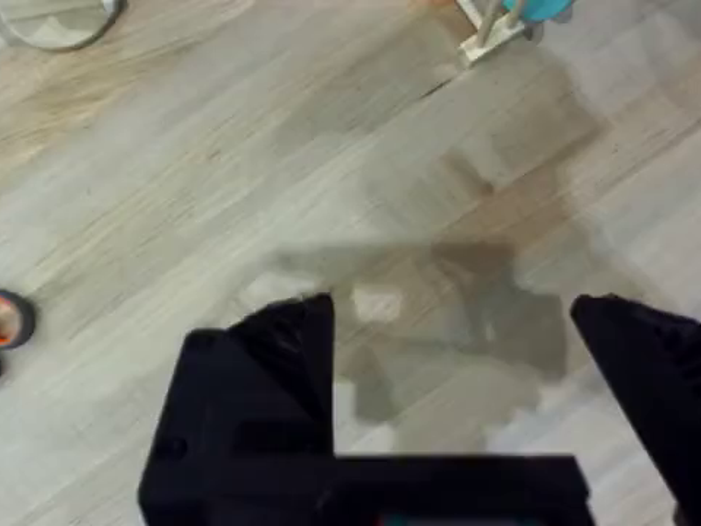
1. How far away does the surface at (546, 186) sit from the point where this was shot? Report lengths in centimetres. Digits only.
39.6
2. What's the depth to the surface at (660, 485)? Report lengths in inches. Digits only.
14.8
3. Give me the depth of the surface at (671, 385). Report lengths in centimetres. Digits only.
14.2
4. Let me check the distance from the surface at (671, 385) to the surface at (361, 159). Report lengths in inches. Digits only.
11.5
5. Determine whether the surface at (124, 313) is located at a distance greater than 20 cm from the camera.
yes
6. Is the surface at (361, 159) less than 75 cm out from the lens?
yes
